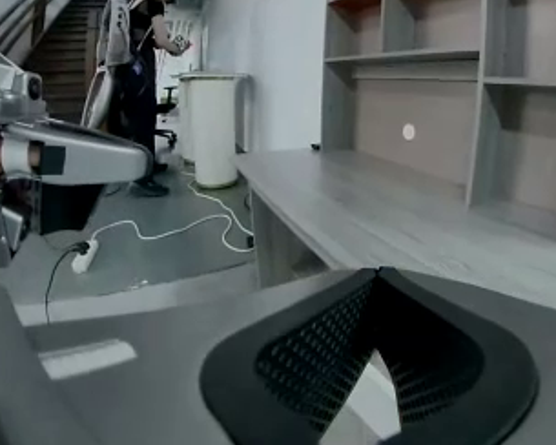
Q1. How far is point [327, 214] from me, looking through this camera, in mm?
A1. About 530 mm.

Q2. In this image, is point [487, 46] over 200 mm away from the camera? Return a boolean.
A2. True

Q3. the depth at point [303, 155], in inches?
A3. Looks like 37 in.

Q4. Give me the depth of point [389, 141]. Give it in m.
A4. The depth is 0.81 m.

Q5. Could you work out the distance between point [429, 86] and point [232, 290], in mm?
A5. Around 1000 mm.

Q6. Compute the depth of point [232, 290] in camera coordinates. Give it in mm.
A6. It's about 1136 mm away.

